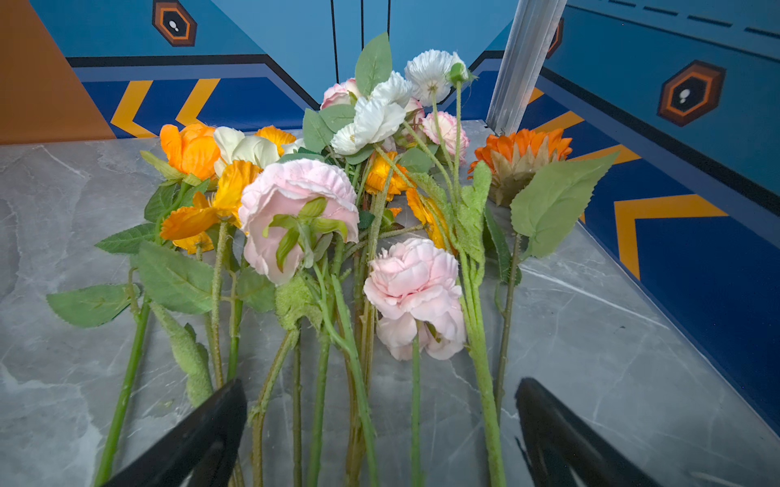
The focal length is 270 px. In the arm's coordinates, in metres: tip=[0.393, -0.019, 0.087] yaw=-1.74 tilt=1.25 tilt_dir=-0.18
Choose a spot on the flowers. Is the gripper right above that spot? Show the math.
Flowers: pixel (295, 219)
Where the gripper would land: (374, 441)
Gap right in the image ≈ -0.048 m
Gap up in the image ≈ 0.088 m
Image right, in the arm's axes = (cos(yaw), sin(yaw)) = (cos(-1.74), sin(-1.74)) = (-0.168, -0.986)
Image up, in the arm's axes = (-sin(yaw), cos(yaw)) = (0.986, -0.168)
Move = gap right * image right + gap up * image up = -0.048 * (-0.168, -0.986) + 0.088 * (0.986, -0.168) = (0.095, 0.033) m
Goal = tip + move = (0.393, -0.019) + (0.095, 0.033) = (0.488, 0.014) m
Length of the move = sqrt(0.095^2 + 0.033^2) = 0.101 m
Lined up (within 0.02 m)? 0.101 >= 0.02, so no
